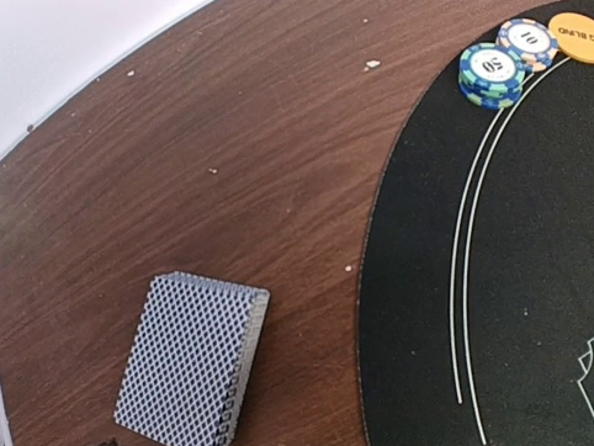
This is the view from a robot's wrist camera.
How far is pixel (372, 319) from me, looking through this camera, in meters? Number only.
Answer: 0.196
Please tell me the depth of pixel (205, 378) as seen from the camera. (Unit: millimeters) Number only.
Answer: 189
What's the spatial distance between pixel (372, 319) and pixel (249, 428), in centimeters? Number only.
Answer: 8.4
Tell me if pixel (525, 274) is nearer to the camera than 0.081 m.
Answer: No
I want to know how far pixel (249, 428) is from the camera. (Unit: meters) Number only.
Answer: 0.192
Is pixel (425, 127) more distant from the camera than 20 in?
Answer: No
